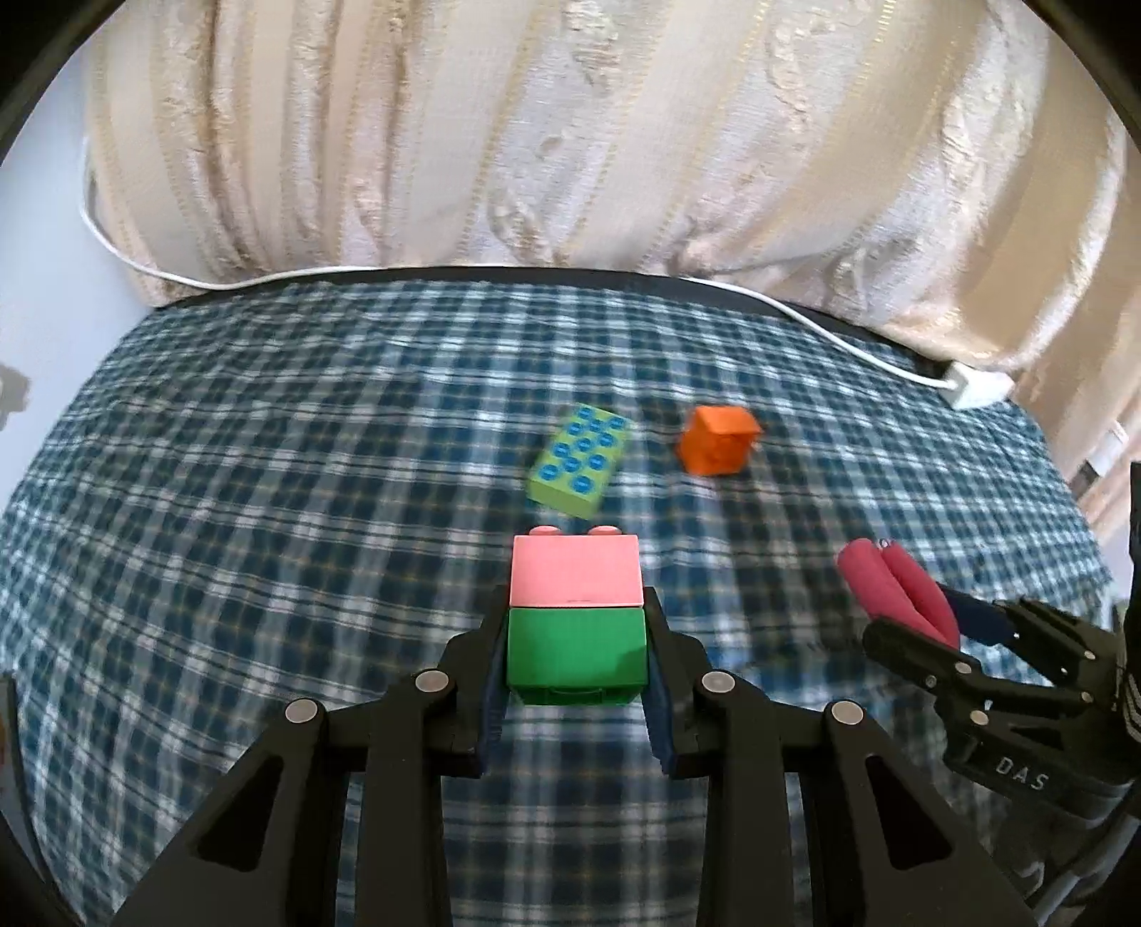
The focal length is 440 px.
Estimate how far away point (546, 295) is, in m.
0.338
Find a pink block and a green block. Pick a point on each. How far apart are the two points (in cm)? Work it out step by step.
Pink block: pixel (556, 571), depth ≈ 10.2 cm
Green block: pixel (564, 654), depth ≈ 9.1 cm
Gap across the image ≈ 1.7 cm
Depth gap = 10.2 - 9.1 = 1.1 cm
Distance = √(gap across the image² + depth gap²) = √(1.7² + 1.1²) = 2.0 cm
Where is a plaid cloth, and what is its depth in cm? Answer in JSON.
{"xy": [275, 500], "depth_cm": 18.4}
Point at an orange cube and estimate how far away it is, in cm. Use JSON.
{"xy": [719, 436], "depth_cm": 20.1}
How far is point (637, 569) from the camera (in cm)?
10.3
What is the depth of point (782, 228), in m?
0.308
